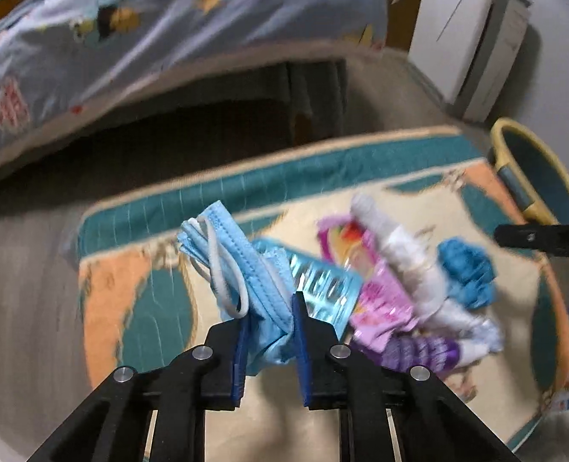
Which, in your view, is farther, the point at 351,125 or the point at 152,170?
the point at 351,125

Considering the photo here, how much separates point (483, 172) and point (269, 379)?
0.352m

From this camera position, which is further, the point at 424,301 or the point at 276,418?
the point at 424,301

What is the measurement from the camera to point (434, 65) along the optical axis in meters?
0.726

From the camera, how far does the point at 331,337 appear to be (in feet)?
0.272

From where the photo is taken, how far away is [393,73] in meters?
0.896

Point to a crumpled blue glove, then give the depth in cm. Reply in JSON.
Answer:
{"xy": [465, 272], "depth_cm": 17.5}

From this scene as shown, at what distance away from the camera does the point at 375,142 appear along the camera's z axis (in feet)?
0.934

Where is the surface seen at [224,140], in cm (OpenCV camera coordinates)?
(-14.6, -22.6, 61.7)

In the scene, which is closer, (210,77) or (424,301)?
(424,301)

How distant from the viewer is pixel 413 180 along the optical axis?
26.2 centimetres

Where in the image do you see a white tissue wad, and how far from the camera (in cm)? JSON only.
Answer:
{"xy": [405, 255], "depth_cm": 18.8}

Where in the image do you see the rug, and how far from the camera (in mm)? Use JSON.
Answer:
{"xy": [136, 298], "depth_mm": 190}

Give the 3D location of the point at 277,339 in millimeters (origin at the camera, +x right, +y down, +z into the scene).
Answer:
(-3, 44, 101)

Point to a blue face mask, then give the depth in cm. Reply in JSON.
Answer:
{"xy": [245, 272], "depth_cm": 10.8}

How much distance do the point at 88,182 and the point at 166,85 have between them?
395mm

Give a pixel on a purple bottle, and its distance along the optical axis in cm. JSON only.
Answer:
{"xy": [422, 351], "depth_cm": 14.9}

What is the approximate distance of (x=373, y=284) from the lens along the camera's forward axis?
18.7 cm

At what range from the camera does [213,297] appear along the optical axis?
0.195 metres

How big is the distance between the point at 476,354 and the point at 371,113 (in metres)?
0.725

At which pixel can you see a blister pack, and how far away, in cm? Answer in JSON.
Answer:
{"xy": [322, 285], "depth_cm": 19.0}

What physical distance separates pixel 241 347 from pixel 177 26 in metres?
0.442

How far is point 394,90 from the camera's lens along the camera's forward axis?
80.5 centimetres
